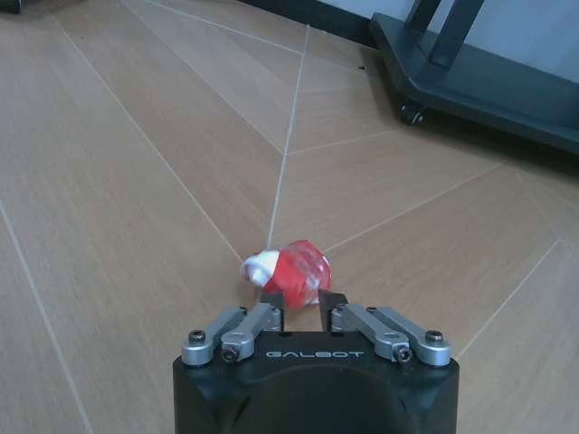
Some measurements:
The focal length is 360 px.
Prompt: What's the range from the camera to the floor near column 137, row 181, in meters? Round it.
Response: 0.33 m

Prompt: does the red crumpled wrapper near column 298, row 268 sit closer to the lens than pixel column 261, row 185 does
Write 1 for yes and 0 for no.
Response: 1

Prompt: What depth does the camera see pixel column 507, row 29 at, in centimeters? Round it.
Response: 87 cm

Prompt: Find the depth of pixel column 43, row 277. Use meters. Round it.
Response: 0.24 m

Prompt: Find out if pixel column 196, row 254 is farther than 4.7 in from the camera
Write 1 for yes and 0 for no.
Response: 1

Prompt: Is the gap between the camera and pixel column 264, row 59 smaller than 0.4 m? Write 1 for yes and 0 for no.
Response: 0

